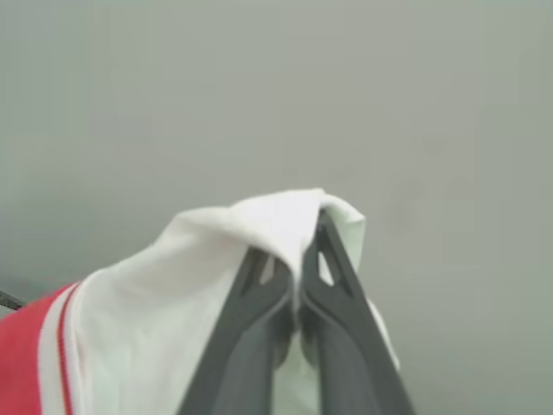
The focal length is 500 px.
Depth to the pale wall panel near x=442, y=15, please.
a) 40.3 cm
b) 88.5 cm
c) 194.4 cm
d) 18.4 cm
a
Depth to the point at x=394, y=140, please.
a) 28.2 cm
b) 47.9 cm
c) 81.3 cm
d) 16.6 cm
b
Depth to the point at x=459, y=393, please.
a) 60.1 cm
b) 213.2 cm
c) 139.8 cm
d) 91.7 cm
a
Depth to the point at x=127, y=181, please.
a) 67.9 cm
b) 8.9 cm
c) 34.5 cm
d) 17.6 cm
a
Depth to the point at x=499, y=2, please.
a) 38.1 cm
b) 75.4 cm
a
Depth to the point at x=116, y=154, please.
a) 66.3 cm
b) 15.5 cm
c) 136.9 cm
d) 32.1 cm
a
